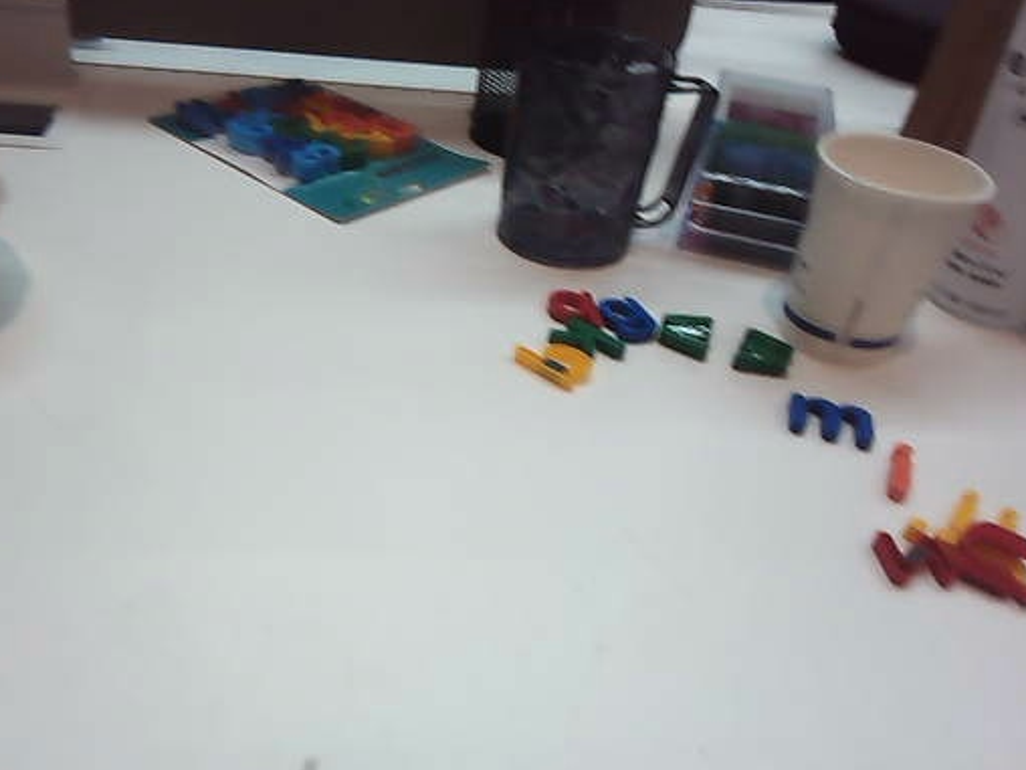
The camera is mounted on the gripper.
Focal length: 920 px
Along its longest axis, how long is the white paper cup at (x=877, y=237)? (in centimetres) approx. 9.6 centimetres
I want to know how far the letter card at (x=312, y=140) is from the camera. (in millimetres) approx. 544 millimetres
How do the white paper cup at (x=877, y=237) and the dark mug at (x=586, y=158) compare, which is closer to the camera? the white paper cup
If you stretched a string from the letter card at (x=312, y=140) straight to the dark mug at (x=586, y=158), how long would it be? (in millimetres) approx. 183 millimetres
